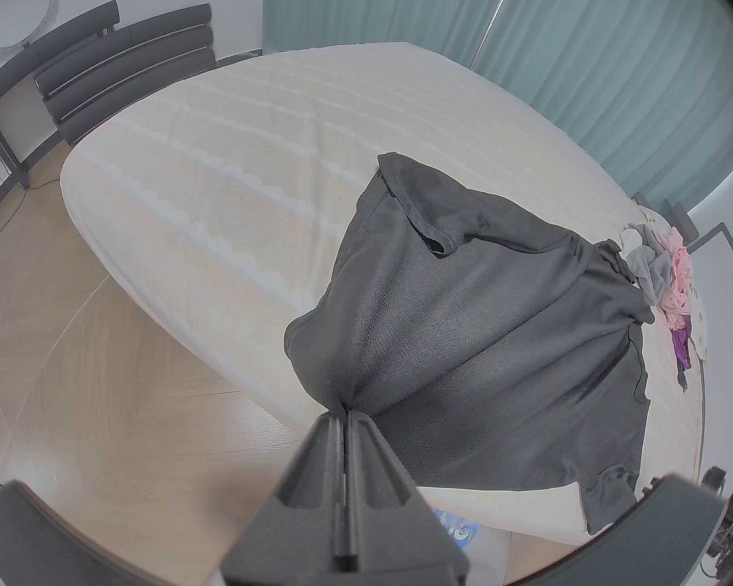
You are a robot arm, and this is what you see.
What depth would a depth sensor at the camera report for the point at (492, 142)?
About 0.400 meters
Give me the range from the camera to the point at (427, 398).
About 0.163 meters
Out of the point at (263, 438) and the point at (390, 154), which one is the farther away?
The point at (263, 438)
Let me know the depth of the point at (208, 476).
About 0.381 meters
